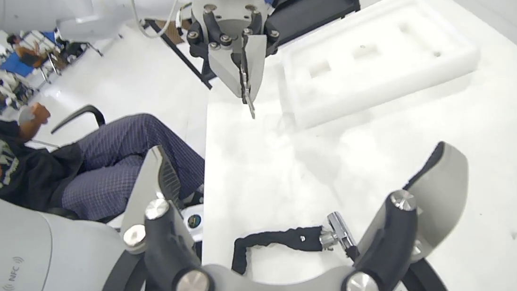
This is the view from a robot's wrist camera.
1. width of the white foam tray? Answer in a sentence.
The white foam tray is roughly 30.2 centimetres across.
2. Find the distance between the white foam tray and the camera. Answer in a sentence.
As far as I can tell, the white foam tray is 38.8 centimetres from the camera.
